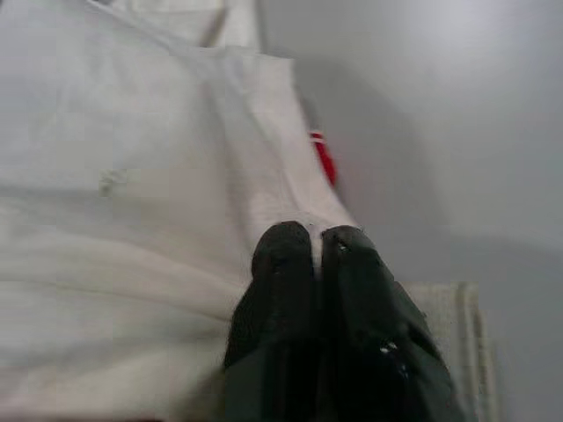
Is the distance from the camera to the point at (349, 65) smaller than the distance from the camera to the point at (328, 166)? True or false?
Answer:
false
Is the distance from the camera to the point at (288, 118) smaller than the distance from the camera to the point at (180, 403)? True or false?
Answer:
false
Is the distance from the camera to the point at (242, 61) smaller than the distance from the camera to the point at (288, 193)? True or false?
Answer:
false
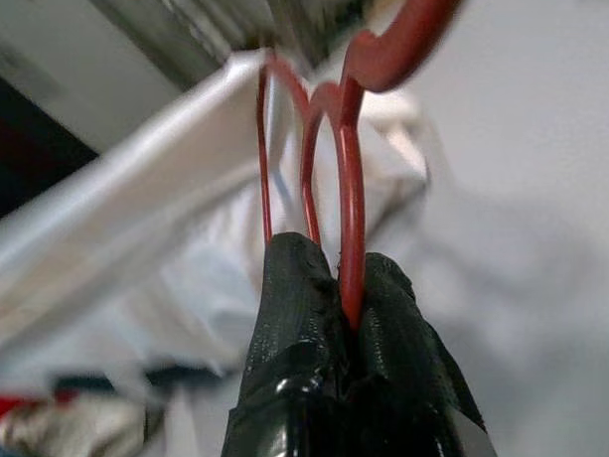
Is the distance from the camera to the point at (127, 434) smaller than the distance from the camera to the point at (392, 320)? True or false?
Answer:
false
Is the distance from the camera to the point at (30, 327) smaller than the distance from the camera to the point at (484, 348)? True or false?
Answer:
false
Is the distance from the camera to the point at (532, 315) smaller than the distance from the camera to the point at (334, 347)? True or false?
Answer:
false
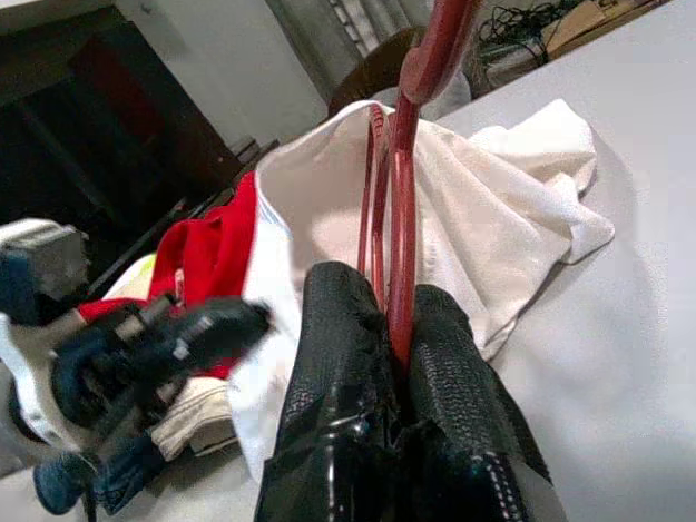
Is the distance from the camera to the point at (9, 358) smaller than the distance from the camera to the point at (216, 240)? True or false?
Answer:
true
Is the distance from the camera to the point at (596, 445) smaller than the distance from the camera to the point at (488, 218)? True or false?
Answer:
true
